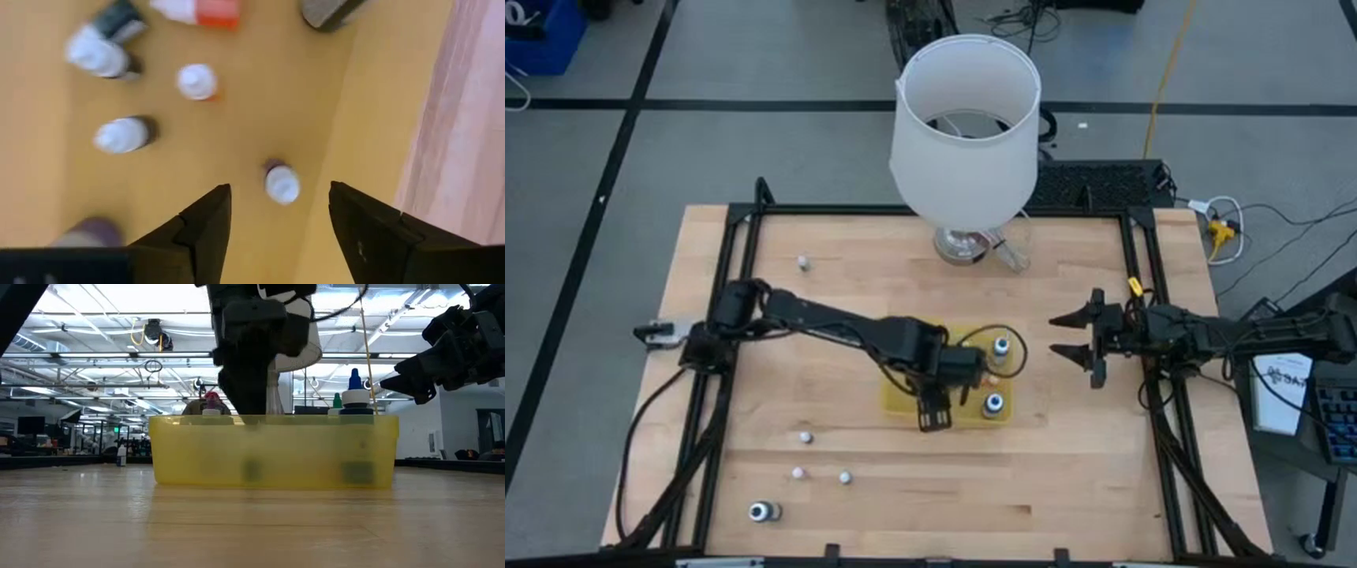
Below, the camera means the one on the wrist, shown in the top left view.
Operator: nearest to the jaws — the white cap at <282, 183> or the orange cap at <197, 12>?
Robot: the white cap
